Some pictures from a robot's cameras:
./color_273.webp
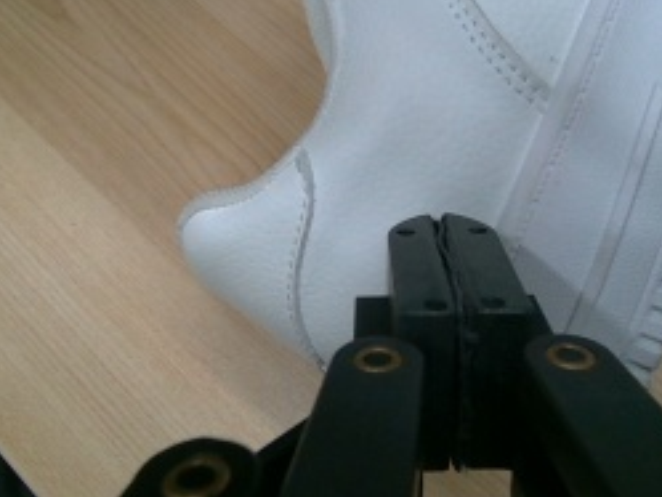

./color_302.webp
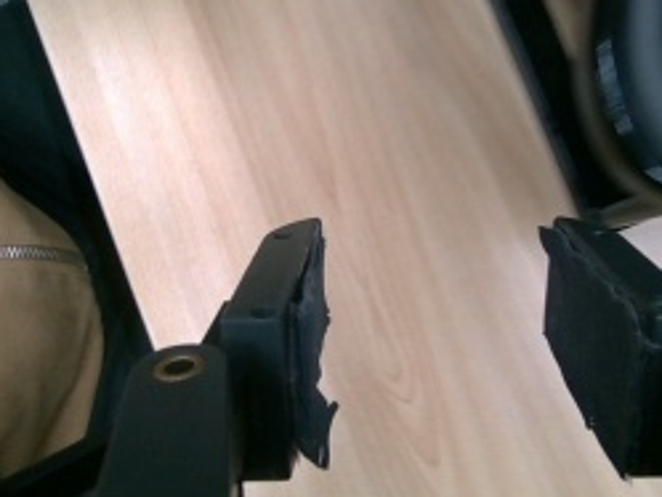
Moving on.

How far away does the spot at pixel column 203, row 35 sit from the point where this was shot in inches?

About 13.2 inches from the camera.

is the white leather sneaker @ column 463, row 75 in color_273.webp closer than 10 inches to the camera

Yes

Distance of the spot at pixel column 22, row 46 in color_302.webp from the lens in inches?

The camera is 16.2 inches from the spot at pixel column 22, row 46 in color_302.webp.

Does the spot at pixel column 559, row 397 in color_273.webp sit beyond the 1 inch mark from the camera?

Yes

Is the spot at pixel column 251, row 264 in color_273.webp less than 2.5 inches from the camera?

No

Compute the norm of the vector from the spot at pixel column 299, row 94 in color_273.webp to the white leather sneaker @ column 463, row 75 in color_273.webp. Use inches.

Around 4.1 inches.

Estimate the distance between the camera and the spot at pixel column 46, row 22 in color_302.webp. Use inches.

13.4 inches from the camera.

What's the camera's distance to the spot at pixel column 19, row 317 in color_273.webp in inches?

Around 8.2 inches.

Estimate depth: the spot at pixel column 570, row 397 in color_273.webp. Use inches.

2.4 inches.

